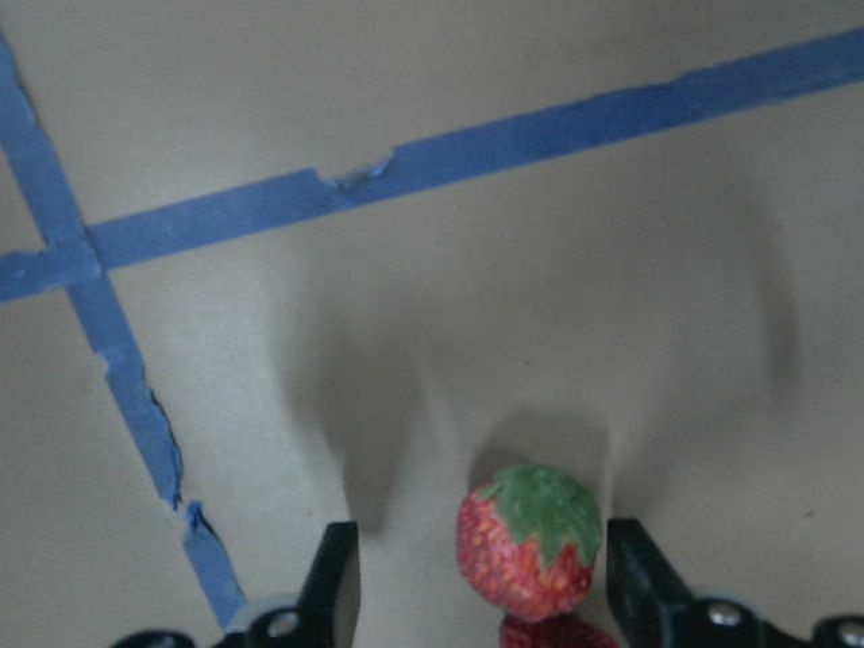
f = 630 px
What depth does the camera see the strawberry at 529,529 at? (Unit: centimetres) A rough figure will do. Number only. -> 13
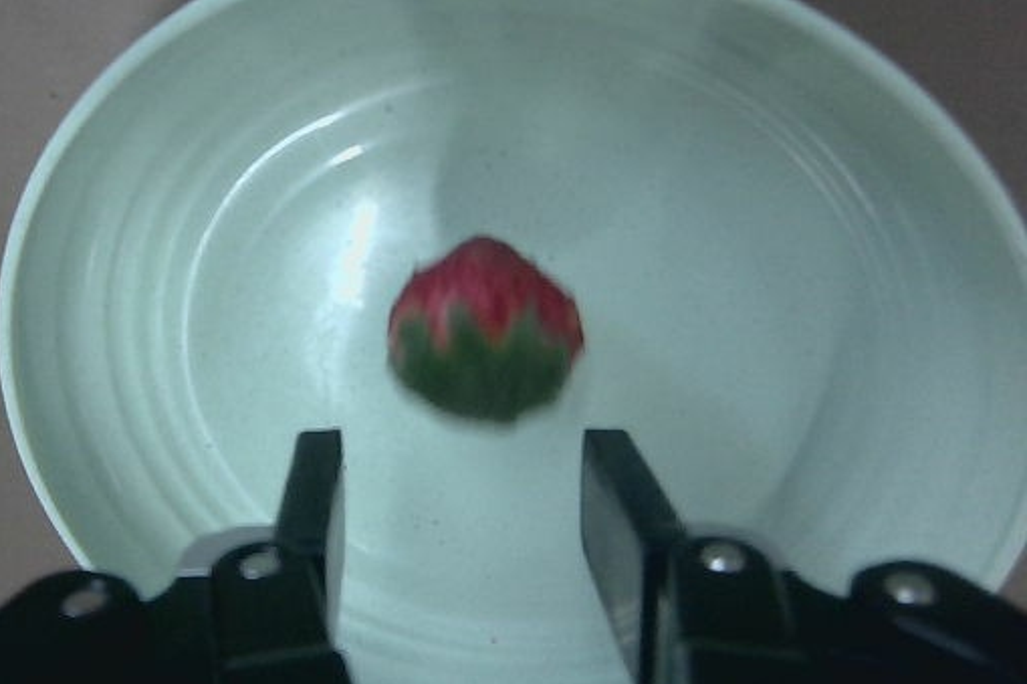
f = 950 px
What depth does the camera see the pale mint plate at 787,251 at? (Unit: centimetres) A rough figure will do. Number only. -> 17
